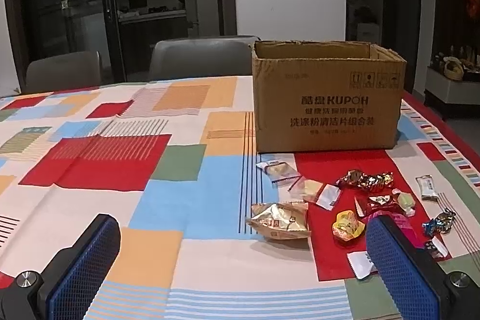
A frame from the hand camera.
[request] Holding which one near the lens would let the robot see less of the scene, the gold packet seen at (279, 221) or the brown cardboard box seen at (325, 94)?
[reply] The brown cardboard box
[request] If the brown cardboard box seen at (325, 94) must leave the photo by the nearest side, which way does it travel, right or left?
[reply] Right
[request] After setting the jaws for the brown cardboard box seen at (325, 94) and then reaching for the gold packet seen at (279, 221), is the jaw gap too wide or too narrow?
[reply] Too wide
